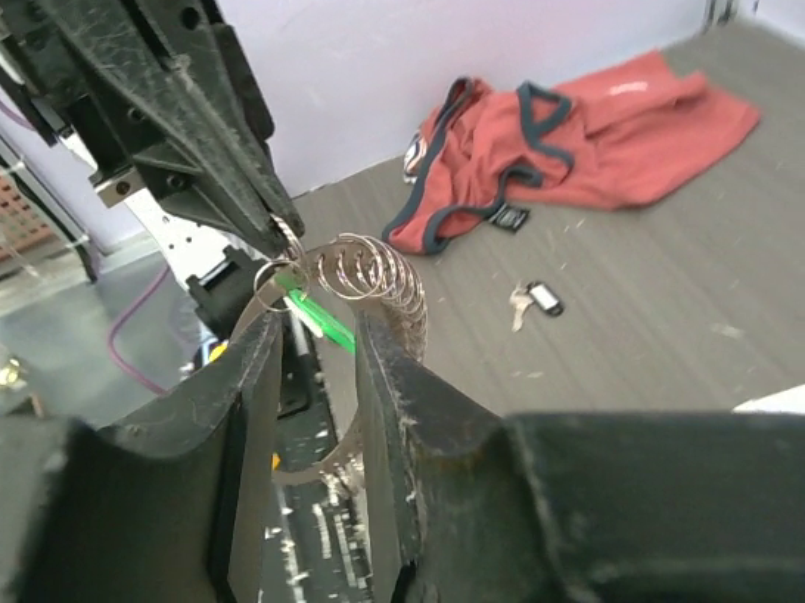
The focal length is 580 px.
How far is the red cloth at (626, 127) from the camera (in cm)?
66.9
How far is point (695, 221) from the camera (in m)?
0.607
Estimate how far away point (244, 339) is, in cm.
12.1
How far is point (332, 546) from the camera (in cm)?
50.7
